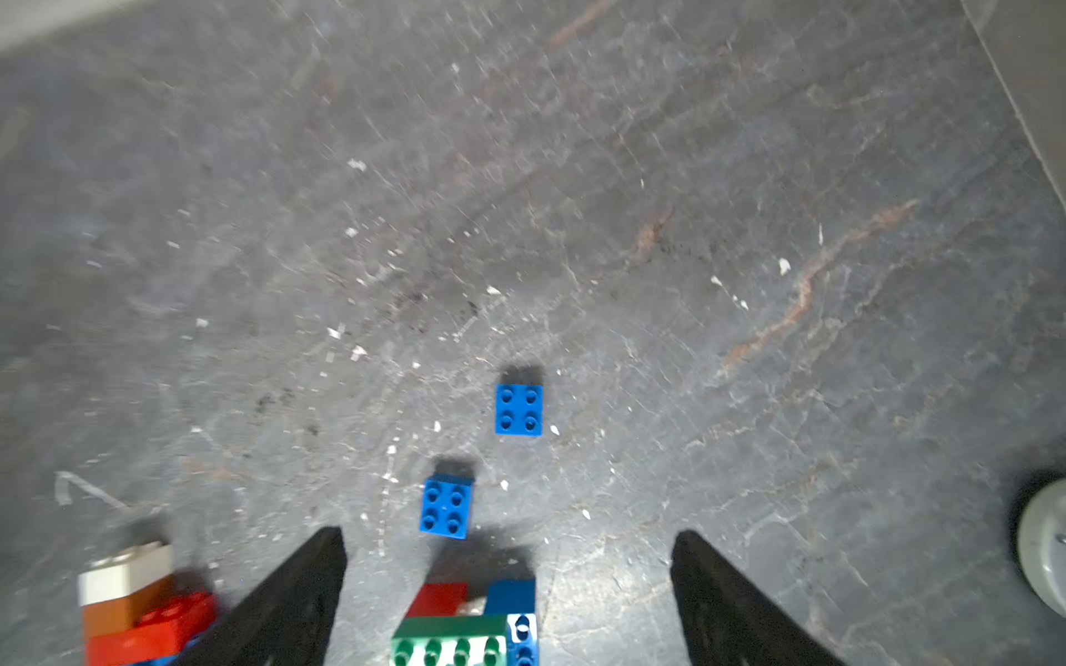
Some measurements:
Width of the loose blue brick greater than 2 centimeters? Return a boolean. True
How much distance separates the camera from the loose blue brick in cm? Approx. 24.6 centimeters.
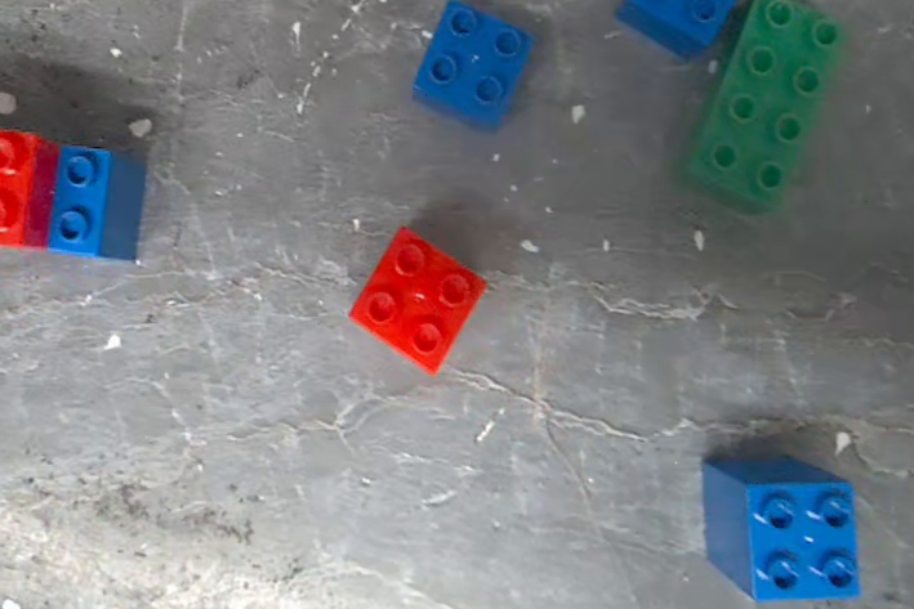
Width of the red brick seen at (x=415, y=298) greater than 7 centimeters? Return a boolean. False
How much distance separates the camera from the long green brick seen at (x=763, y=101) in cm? Approx. 28.7 centimeters.
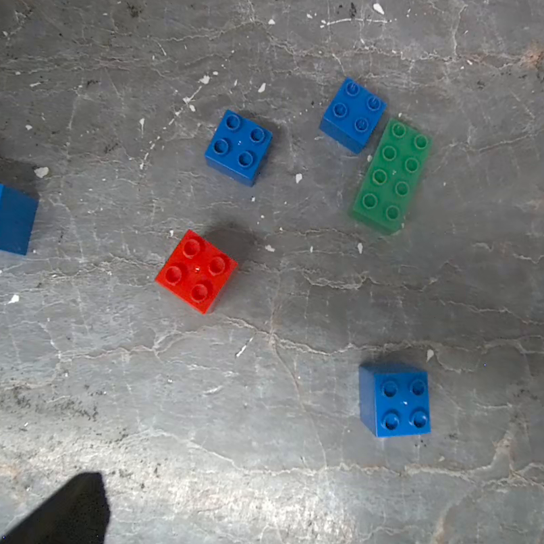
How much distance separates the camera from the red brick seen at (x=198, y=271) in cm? Approx. 24.6 centimeters.
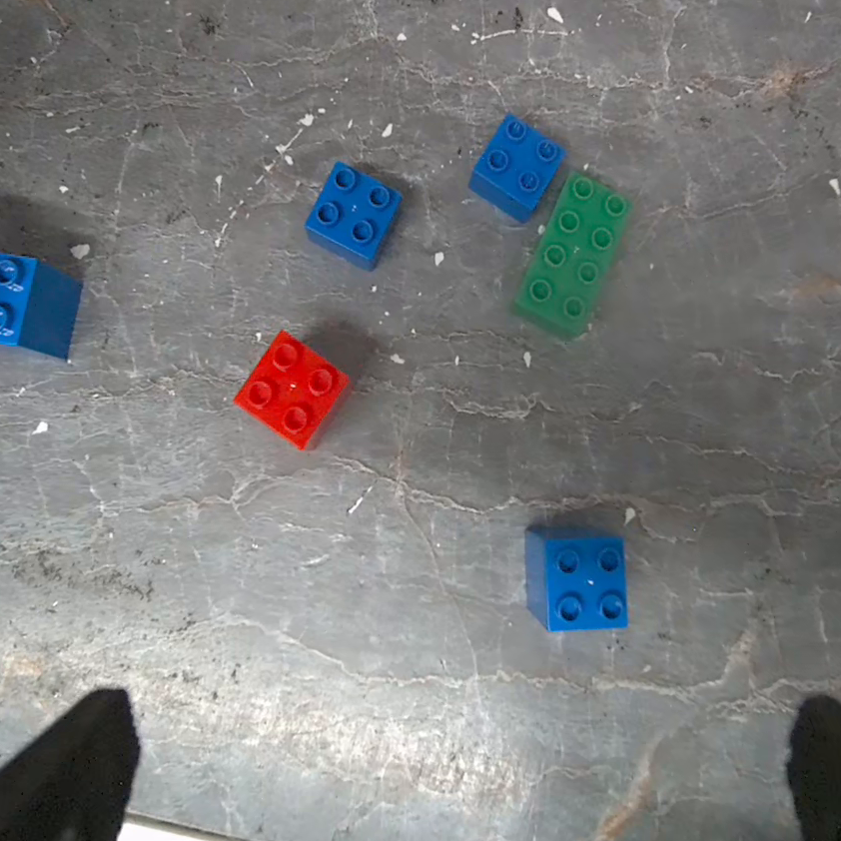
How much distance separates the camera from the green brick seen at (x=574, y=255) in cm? Approx. 29.6 centimeters.
